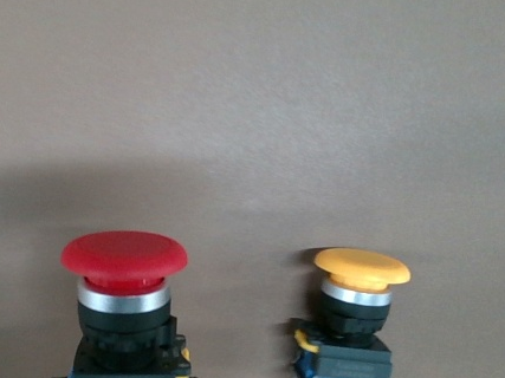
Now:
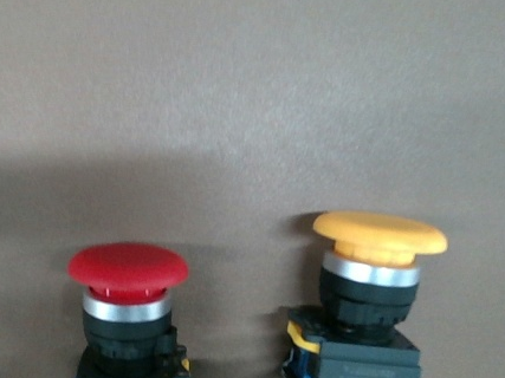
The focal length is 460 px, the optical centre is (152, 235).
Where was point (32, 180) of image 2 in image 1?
[106, 223]
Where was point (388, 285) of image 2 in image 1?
[368, 304]
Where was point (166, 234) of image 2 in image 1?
[205, 264]
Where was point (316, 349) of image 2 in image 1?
[316, 350]
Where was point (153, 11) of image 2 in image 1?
[197, 102]
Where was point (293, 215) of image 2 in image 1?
[300, 249]
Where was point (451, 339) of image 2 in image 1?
[420, 344]
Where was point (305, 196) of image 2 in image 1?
[309, 236]
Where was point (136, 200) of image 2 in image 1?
[183, 239]
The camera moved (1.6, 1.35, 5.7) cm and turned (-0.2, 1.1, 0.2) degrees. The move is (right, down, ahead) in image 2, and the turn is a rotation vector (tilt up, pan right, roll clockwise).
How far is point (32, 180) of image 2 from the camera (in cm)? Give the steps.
In image 1: (106, 223)
Lens distortion: small
With the camera's turn undone = (106, 223) rotated by (0.2, -1.1, -0.2) degrees = (97, 222)
Parallax in x = 97 - 32 = 65 px
Pixels from centre = 97 - 152 = -55 px
Depth = (focal length · move right - pixels from centre · move ahead) / parallax = (460 · 1.6 - (-55) · 5.7) / 65 = (736 - (-313.5)) / 65 = 1049.5 / 65 = 16.1 cm
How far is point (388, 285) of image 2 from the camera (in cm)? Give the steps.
In image 1: (368, 304)
Lens distortion: small
With the camera's turn undone = (368, 304) rotated by (0.2, -1.1, -0.2) degrees = (357, 301)
Parallax in x = 357 - 388 = -31 px
Pixels from centre = 357 - 152 = 205 px
Depth = (focal length · move right - pixels from centre · move ahead) / parallax = (460 · 1.6 - 205 · 5.7) / (-31) = (736 - 1168.5) / (-31) = -432.5 / (-31) = 14.0 cm
